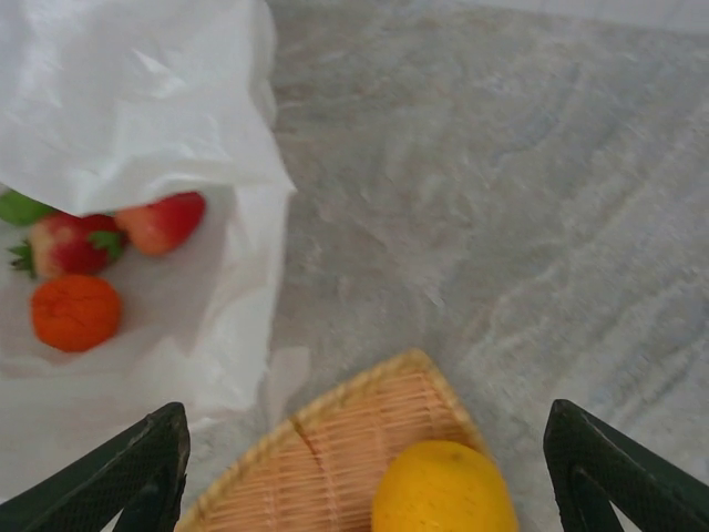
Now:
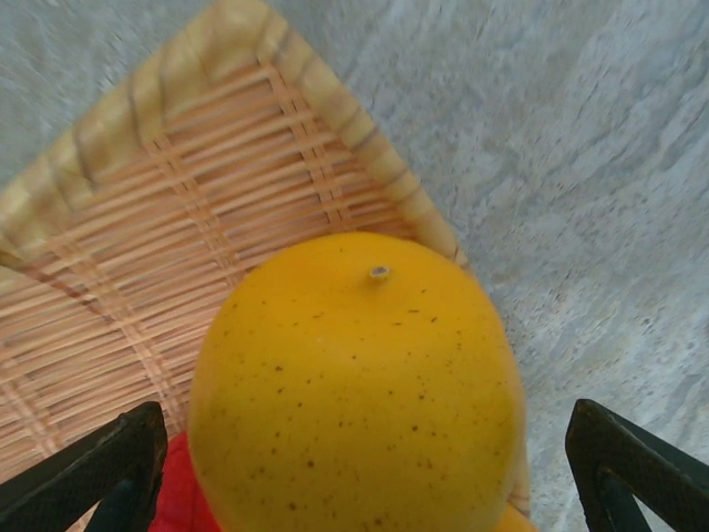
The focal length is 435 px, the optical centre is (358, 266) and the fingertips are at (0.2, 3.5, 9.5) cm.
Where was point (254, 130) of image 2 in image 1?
[410, 394]
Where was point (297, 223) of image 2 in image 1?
[419, 438]
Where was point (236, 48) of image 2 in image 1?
[411, 365]
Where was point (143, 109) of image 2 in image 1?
[373, 380]
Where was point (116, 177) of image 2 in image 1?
[351, 404]
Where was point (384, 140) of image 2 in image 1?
[463, 408]
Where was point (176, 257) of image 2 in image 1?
[361, 445]
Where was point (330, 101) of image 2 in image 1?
[443, 389]
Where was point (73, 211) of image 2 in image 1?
[331, 414]
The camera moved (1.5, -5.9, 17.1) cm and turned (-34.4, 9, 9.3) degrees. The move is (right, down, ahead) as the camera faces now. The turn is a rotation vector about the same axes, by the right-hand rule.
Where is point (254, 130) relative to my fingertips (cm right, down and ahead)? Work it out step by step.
Same point in image 1: (410, 394)
Lens distortion: small
Without the rotation = (410, 394) rotated by (34.4, -9, -9.3) degrees = (338, 121)
Parallax in x = 338 - 254 = 84 px
Pixels from centre = 338 - 358 = -20 px
Depth = (focal length * move right - pixels from centre * move ahead) / parallax = (435 * 1.5 - (-20) * 17.1) / 84 = (652.5 - (-342)) / 84 = 994.5 / 84 = 11.8 cm
Right of the camera = (x - centre x) * depth / focal length = (254 - 358) * 11.8 / 435 = -2.8 cm
Down from the camera = (y - centre y) * depth / focal length = (130 - 266) * 11.8 / 435 = -3.7 cm
Offset = (right, down, depth) - fingertips = (-2.8, -3.7, 11.8) - (0.2, 3.5, 9.5) = (-3.0, -7.2, 2.3) cm
Between the fingers? no
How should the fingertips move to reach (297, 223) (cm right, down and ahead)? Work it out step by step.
Same point in image 1: (419, 438)
Lens distortion: small
Without the rotation = (419, 438) rotated by (34.4, -9, -9.3) degrees = (352, 161)
Parallax in y = 161 - 223 = -62 px
Pixels from centre = 161 - 266 = -105 px
Depth = (focal length * move down - pixels from centre * move ahead) / parallax = (435 * (-5.9) - (-105) * 17.1) / (-62) = (-2566.5 - (-1795.5)) / (-62) = -771 / (-62) = 12.4 cm
Right of the camera = (x - centre x) * depth / focal length = (297 - 358) * 12.4 / 435 = -1.7 cm
Down from the camera = (y - centre y) * depth / focal length = (223 - 266) * 12.4 / 435 = -1.2 cm
Offset = (right, down, depth) - fingertips = (-1.7, -1.2, 12.4) - (0.2, 3.5, 9.5) = (-1.9, -4.7, 2.9) cm
Between the fingers? no
